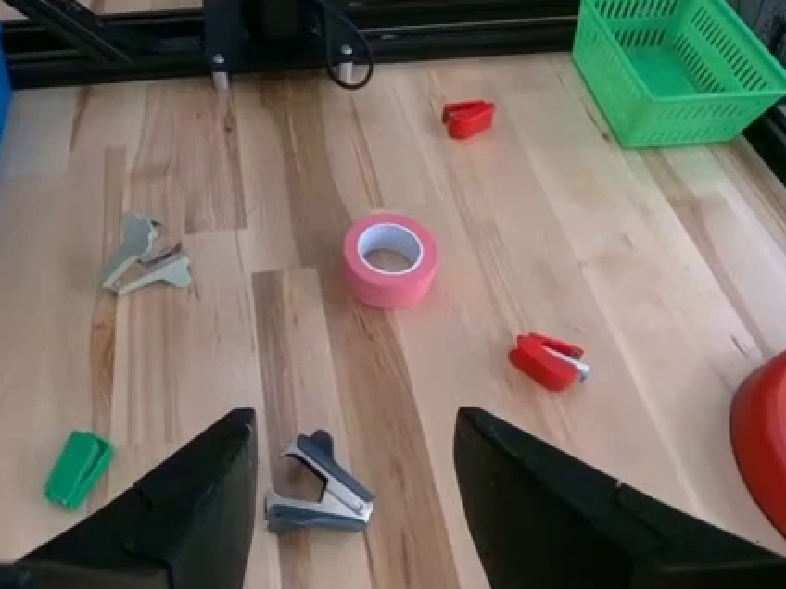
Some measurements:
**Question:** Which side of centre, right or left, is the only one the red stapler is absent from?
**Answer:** left

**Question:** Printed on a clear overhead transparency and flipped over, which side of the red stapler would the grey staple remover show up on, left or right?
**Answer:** right

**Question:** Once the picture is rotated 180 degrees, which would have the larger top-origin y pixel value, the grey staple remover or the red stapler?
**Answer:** the red stapler

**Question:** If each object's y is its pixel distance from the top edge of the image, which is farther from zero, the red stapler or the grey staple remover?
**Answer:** the grey staple remover

